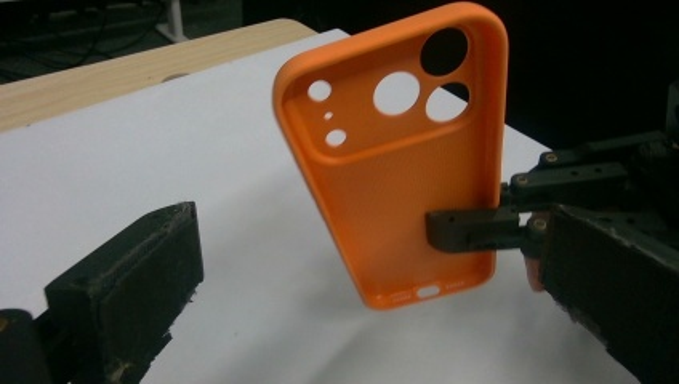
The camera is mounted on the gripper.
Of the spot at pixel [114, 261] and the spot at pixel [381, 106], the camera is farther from the spot at pixel [381, 106].
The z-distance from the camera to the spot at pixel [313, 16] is 147.3 centimetres.
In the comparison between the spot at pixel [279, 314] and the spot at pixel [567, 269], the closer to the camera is the spot at pixel [567, 269].
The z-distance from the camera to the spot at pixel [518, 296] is 26.7 centimetres.
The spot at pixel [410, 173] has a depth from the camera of 14.7 centimetres.
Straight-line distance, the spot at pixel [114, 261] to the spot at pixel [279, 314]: 17.1 centimetres.
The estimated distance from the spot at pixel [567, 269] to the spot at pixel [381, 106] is 33.7 centimetres.
